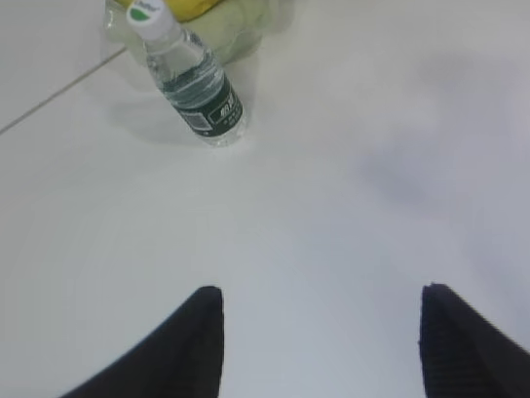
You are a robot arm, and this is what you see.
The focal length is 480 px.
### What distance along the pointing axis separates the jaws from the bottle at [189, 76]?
32.5 centimeters

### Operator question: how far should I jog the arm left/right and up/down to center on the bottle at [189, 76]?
11.1 centimeters left; 1.7 centimeters up

